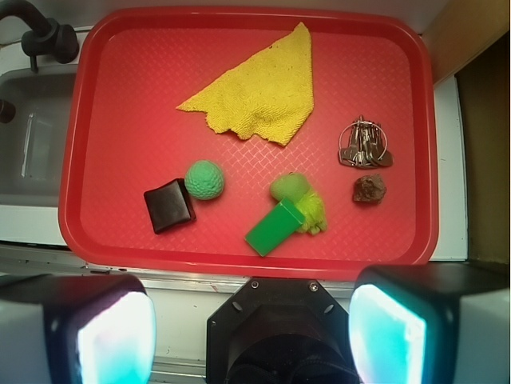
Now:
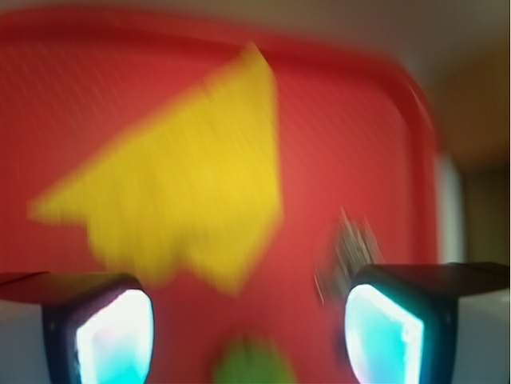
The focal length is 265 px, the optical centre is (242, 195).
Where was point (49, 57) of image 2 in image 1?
[185, 34]
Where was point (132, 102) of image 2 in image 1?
[229, 55]
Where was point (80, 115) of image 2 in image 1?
[202, 63]
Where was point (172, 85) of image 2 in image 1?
[252, 45]
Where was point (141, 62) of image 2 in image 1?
[235, 34]
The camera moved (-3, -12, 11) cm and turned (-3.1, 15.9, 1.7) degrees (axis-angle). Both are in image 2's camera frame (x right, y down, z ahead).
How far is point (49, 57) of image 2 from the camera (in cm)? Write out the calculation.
In image 1: (185, 34)
Lens distortion: too large to triangulate
Estimated depth ≈ 16.6 cm
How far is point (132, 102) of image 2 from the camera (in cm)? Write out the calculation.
In image 1: (229, 55)
Lens distortion: small
Corrected for the turn = (229, 55) rotated by (3.1, -15.9, -1.7) degrees = (146, 29)
Disparity in y = 29 − 102 = -73 px
Pixels from centre = 29 − 195 = -166 px
Depth = (focal length × move down − pixels from centre × move ahead) / disparity = (265 × (-12) − (-166) × 11) / (-73) = (-3180 − (-1826)) / (-73) = -1354 / (-73) = 18.5 cm
